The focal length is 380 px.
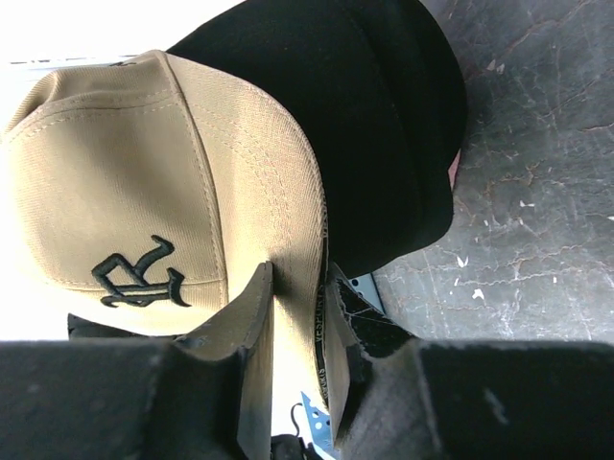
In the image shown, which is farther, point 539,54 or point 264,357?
point 539,54

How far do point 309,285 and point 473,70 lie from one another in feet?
0.586

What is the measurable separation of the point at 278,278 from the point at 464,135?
16.8 centimetres

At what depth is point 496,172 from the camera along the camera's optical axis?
218 mm

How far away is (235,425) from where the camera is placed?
0.063m

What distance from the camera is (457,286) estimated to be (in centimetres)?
27.4

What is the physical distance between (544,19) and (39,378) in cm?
22.3

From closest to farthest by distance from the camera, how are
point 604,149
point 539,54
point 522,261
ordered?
point 604,149, point 539,54, point 522,261

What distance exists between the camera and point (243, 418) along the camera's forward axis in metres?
0.063

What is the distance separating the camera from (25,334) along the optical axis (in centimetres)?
73.3

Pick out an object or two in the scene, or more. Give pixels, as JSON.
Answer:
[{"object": "black cap", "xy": [374, 126]}, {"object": "tan cap", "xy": [145, 183]}]

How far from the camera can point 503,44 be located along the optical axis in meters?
0.196

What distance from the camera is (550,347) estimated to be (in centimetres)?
3.4

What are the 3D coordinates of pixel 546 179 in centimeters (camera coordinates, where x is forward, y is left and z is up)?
(18.7, -12.1, 2.6)

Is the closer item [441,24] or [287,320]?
[287,320]

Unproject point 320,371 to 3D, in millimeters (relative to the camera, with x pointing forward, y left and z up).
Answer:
(120, -5, -45)

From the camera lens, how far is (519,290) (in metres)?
0.218

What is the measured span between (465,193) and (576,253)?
0.264 ft
